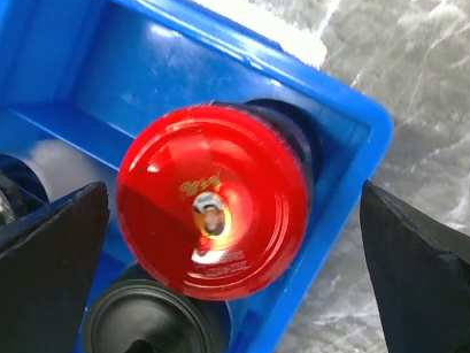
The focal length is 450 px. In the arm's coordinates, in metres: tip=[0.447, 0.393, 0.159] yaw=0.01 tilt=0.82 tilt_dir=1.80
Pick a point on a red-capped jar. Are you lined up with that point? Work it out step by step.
Red-capped jar: pixel (213, 189)
Going straight down, the gripper lands at: (230, 194)
Gap right in the picture ≈ -0.005 m
Gap up in the picture ≈ 0.002 m
Picture right, in the arm's axes = (cos(yaw), sin(yaw)) = (cos(0.01), sin(0.01)) = (1.000, 0.010)
Picture up, in the arm's axes = (-sin(yaw), cos(yaw)) = (-0.010, 1.000)
Move = gap right * picture right + gap up * picture up = -0.005 * (1.000, 0.010) + 0.002 * (-0.010, 1.000) = (-0.005, 0.002) m
Target = tip + move = (0.447, 0.393) + (-0.005, 0.002) = (0.442, 0.395) m
Length of the move = sqrt((-0.005)^2 + 0.002^2) = 0.005 m
Lined up (within 0.02 m)? 0.005 < 0.02, so yes
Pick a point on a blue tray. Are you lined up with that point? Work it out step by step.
Blue tray: pixel (89, 53)
Going straight down, the gripper lands at: (230, 194)
Gap right in the picture ≈ -0.131 m
Gap up in the picture ≈ 0.061 m
Picture right, in the arm's axes = (cos(yaw), sin(yaw)) = (cos(0.01), sin(0.01)) = (1.000, 0.010)
Picture up, in the arm's axes = (-sin(yaw), cos(yaw)) = (-0.010, 1.000)
Move = gap right * picture right + gap up * picture up = -0.131 * (1.000, 0.010) + 0.061 * (-0.010, 1.000) = (-0.132, 0.060) m
Target = tip + move = (0.447, 0.393) + (-0.132, 0.060) = (0.315, 0.453) m
Length of the move = sqrt((-0.132)^2 + 0.060^2) = 0.145 m
Lined up (within 0.02 m)? 0.145 >= 0.02, so no
